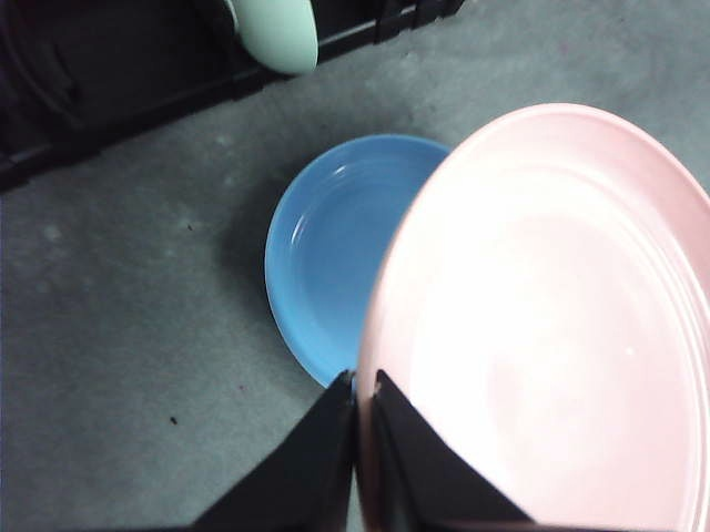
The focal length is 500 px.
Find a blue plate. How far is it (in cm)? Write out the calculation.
Location: (336, 218)
Opposite edges: (289, 347), (382, 135)
Apparent size = √((382 - 289)² + (347 - 135)²) = 232 px
True size ≈ 16.1 cm
Depth = focal length · true size / apparent size = 500 · 16.1 / 232 = 34.7 cm
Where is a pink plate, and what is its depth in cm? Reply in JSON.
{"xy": [538, 316], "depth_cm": 20.4}
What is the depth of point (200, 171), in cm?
34.7
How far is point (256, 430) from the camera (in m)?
0.32
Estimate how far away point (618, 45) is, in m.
0.49
